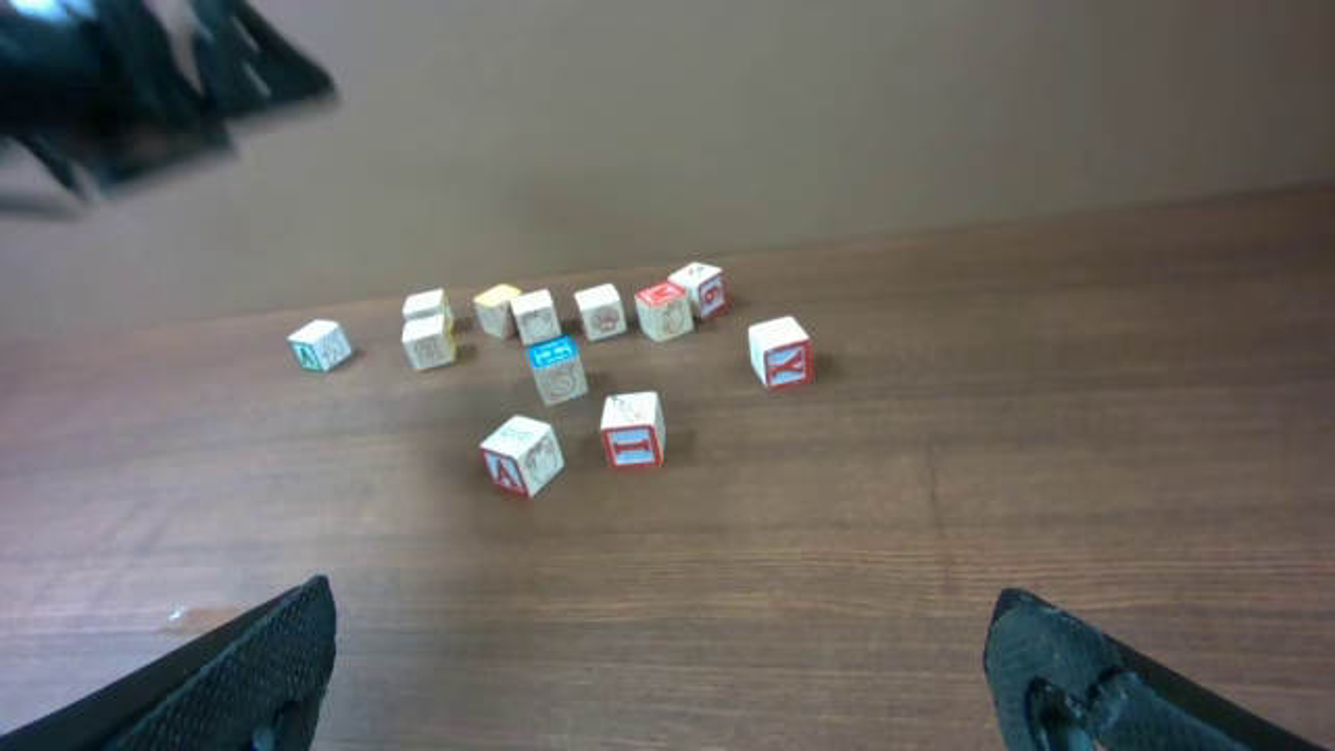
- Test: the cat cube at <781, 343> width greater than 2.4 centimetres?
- yes
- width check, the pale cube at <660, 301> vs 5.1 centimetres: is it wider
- no
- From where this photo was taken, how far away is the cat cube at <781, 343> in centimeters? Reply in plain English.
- Maybe 40.0 centimetres.
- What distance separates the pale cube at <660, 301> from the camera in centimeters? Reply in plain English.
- It's roughly 47.7 centimetres from the lens.
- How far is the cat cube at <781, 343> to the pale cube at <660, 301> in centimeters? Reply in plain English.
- About 11.0 centimetres.
